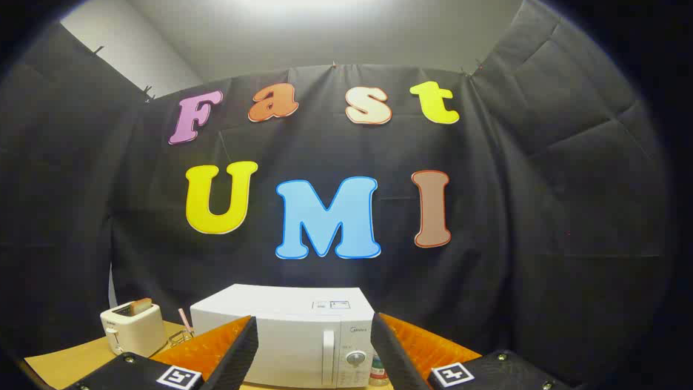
Report the depth value at the small bottle at (379,374).
Answer:
39.1 cm
Tell me the distance from the viewpoint to the vertical handle at (329,358).
Answer:
37.4 cm
Determine whether the white toaster at (133,327) is positioned at a distance of less than 18 cm from the camera.
Answer:
nope
How far off is pixel (162,145) from whoever took this picture?
Answer:
90.5 cm
Which is more close to camera, pixel (460,258) or the white microwave at (295,335)?
Answer:
the white microwave at (295,335)
